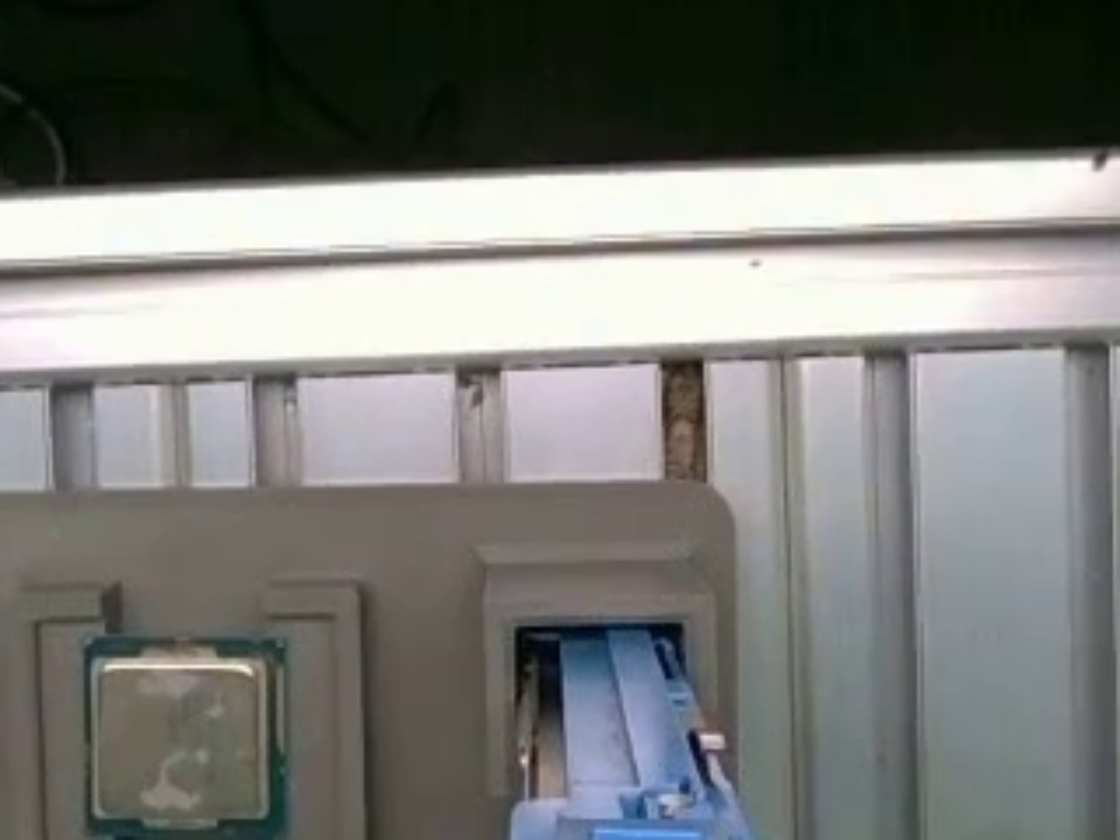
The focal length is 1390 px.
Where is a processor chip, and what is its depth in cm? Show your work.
Position in the image: (183, 740)
Endpoints: (85, 738), (281, 738)
Apparent size = 281 - 85 = 196 px
Actual size ≈ 3.6 cm
Distance from the camera = focal length × actual size / apparent size = 1390 × 3.6 / 196 = 25.5 cm
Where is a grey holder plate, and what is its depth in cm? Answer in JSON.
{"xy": [383, 547], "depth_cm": 26.2}
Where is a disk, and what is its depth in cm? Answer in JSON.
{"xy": [628, 740], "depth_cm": 17.4}
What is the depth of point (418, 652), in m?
0.262
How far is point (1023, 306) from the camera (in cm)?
27.1
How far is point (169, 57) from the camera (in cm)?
108.6
